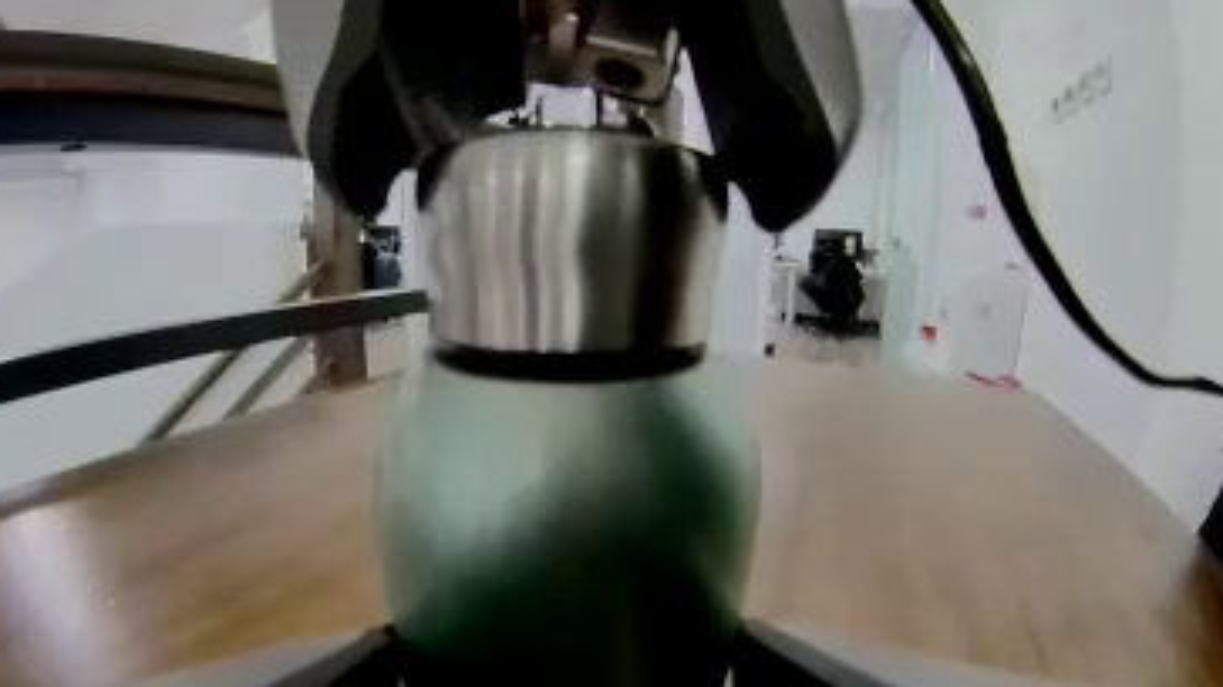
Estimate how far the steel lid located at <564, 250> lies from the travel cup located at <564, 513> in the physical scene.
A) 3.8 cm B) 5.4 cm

A

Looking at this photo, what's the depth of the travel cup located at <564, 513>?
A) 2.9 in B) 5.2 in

A

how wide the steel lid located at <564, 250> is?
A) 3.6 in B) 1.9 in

B

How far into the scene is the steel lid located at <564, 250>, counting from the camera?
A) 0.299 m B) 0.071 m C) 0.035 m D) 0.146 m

B

